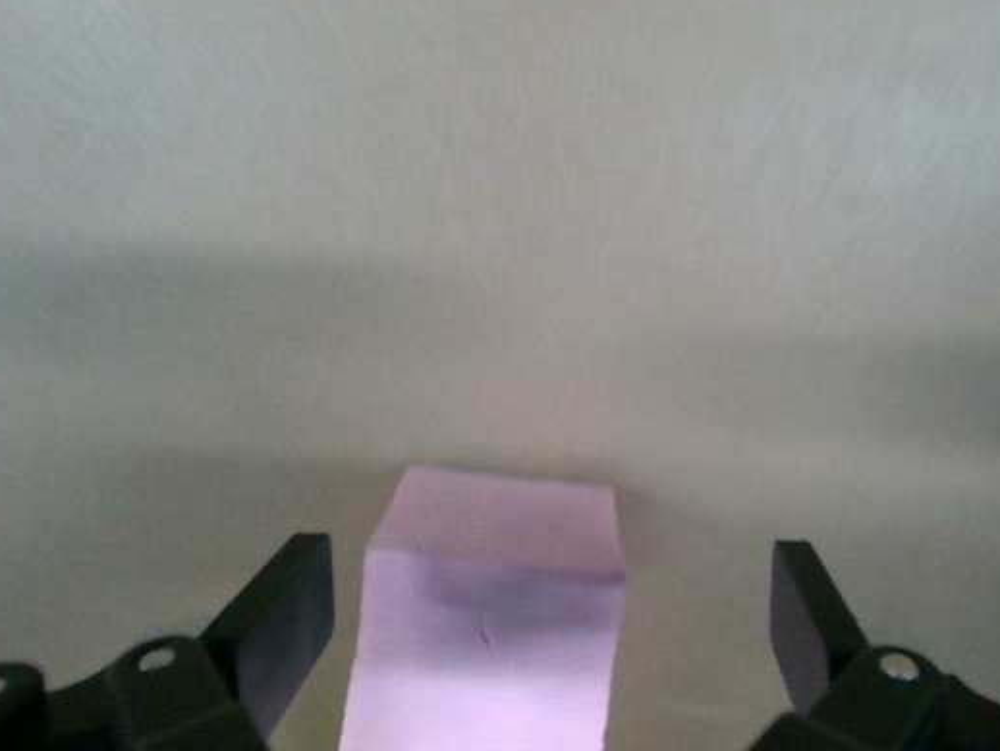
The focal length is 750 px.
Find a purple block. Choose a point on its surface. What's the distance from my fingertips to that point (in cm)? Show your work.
Where the fingertips would meet: at (553, 579), depth ≈ 16.4 cm
Purple block: at (495, 607), depth ≈ 17.4 cm
Forward = object depth - fingertip depth = 17.4 - 16.4 = 1.0 cm
Right of the fingertips ≈ -1.4 cm
Down from the fingertips ≈ 1.0 cm
Total distance = √(forward² + right² + down²) = √(1.0² + (-1.4)² + 1.0²) = 2.0 cm
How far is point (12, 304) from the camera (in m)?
0.22
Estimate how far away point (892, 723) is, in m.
0.09
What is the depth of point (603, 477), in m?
0.24
